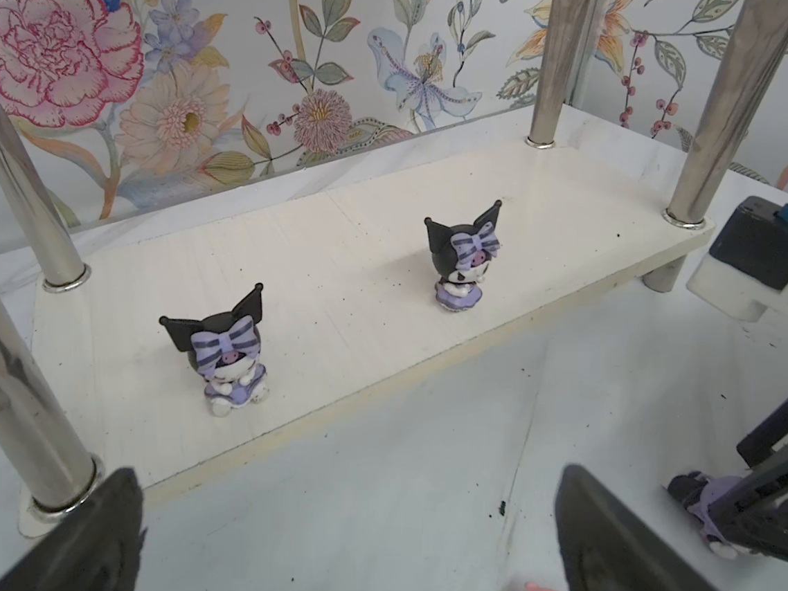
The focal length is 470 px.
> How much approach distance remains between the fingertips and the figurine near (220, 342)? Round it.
0.12 meters
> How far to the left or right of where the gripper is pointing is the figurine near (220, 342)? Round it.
Left: 0.06 meters
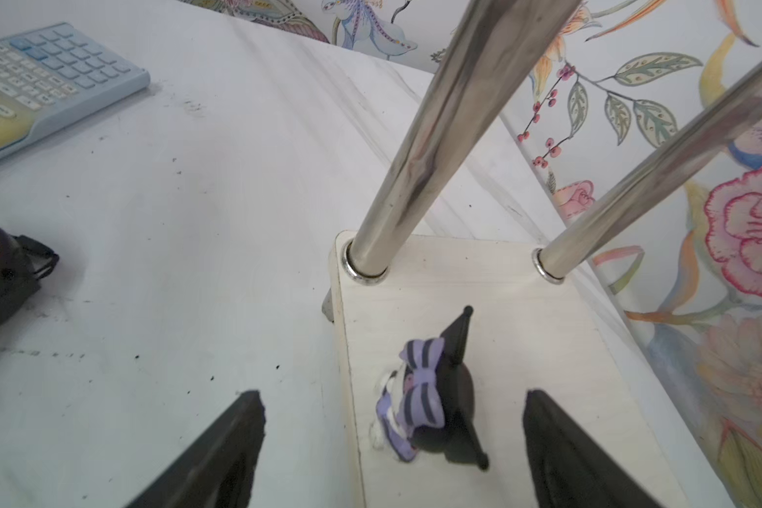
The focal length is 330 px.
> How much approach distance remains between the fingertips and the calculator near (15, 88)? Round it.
0.18 meters
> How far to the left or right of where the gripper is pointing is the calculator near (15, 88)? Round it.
Left: 0.26 meters
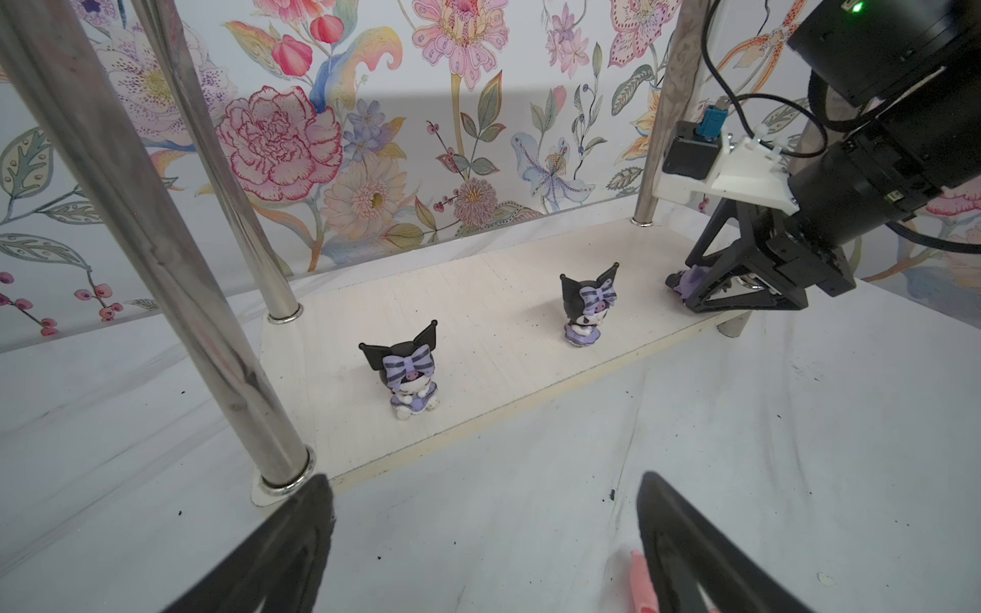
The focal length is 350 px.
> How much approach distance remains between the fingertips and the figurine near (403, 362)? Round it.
0.12 meters
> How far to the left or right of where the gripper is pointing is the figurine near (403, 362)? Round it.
Left: 0.05 meters
